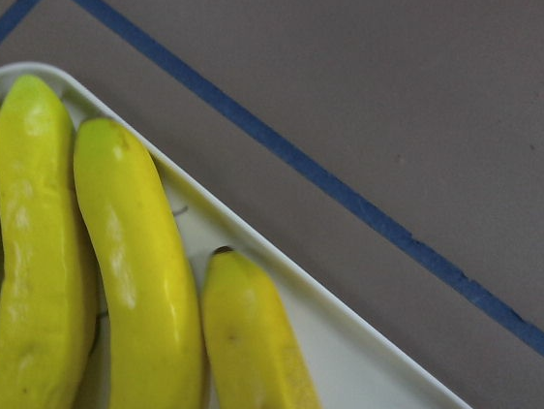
How far away from the viewer does the point at 279,282 sit (metres)?
approx. 0.219 m
Please tell me the depth of the point at 536,287 as seen from the camera. Report lengths in metres.
approx. 0.225 m
Guess how far the point at 276,10 is from the lens. Report lengths in metres.
approx. 0.243 m
Between the point at 536,287 and the point at 347,303, how far is it (metres)?
approx. 0.096 m
